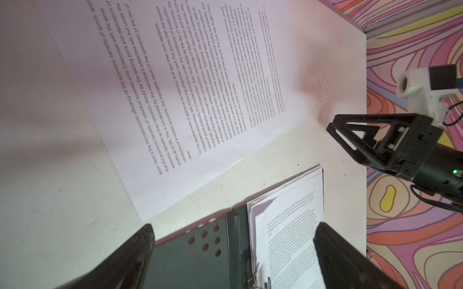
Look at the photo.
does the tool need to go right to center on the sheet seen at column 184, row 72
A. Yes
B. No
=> B
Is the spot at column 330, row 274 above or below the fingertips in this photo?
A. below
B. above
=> A
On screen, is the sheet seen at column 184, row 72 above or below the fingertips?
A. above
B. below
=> A
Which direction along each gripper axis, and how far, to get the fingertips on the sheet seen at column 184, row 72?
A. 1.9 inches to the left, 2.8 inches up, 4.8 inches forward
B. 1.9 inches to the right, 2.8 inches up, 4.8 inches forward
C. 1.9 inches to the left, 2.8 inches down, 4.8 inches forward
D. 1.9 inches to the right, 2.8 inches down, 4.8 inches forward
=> A
